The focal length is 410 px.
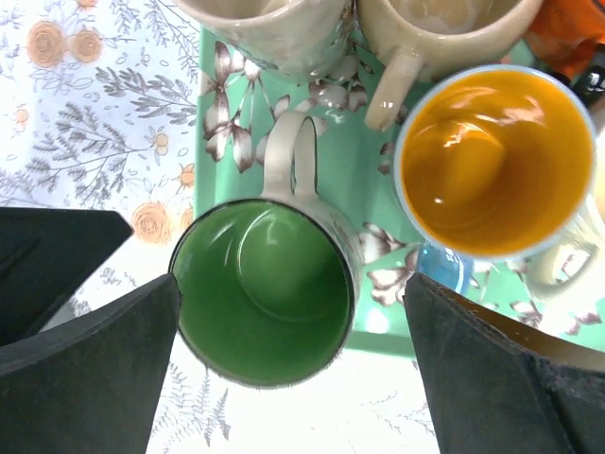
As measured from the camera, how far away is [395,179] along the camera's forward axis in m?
0.188

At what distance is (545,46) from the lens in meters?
0.253

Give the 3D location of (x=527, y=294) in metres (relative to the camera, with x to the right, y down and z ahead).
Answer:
(0.159, 0.048, 0.292)

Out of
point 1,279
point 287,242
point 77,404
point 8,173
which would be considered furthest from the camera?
point 8,173

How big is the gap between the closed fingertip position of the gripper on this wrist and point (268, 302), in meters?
0.172

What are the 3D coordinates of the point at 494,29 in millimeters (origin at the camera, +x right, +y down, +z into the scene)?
(93, -96, 200)

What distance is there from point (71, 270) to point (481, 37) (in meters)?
0.215

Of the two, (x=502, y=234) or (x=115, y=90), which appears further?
(x=115, y=90)

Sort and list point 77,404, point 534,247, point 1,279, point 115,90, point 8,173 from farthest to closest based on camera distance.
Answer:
point 8,173 > point 115,90 > point 534,247 > point 1,279 > point 77,404

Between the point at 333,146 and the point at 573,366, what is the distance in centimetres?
25.5

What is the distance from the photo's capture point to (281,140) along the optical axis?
0.722 ft

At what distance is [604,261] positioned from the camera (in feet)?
0.697

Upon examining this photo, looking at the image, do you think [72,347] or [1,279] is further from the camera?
[1,279]

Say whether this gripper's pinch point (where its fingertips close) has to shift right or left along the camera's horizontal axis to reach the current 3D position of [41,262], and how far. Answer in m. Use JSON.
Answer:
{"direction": "left", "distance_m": 0.092}

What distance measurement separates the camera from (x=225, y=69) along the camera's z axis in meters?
0.315

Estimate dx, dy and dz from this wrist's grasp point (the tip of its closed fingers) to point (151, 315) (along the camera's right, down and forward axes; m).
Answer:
(-0.040, 0.006, -0.029)

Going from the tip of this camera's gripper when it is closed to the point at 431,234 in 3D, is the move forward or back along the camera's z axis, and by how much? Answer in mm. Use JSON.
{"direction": "forward", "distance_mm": 40}

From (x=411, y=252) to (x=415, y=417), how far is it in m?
0.132

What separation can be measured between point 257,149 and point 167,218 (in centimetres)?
9.7

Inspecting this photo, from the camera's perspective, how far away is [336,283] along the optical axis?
12.02 inches

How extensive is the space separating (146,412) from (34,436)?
0.171 ft

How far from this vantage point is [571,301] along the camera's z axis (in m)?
0.221

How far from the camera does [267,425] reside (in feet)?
1.118

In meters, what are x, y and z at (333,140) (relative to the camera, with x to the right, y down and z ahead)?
(0.023, -0.064, 0.305)

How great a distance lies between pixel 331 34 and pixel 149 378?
0.641ft

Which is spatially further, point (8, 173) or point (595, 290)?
point (8, 173)

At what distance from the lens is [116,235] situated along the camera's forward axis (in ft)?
0.558
